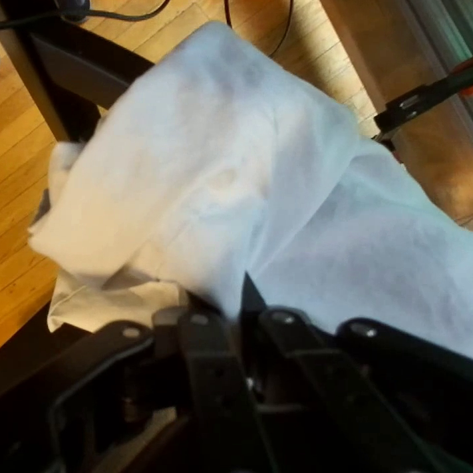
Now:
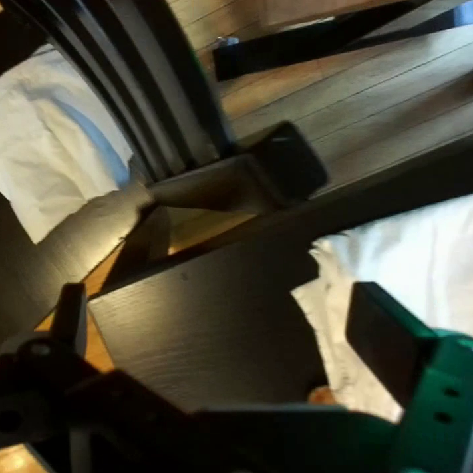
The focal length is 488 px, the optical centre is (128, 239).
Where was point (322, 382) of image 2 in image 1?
out of view
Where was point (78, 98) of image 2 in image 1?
hidden
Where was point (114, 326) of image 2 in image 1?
out of view
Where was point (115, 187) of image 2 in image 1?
hidden
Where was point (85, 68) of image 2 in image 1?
hidden
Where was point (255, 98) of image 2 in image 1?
hidden
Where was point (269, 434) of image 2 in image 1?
on the gripper
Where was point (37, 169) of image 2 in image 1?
hidden
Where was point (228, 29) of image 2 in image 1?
hidden
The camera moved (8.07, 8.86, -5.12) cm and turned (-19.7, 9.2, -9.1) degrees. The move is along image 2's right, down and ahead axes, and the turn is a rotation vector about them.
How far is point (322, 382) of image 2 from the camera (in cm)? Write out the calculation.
Same point in image 1: out of view, so can't triangulate
Estimated depth ≈ 56.0 cm
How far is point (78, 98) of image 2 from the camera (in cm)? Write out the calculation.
Same point in image 1: hidden, so can't triangulate
Estimated depth ≈ 75.8 cm
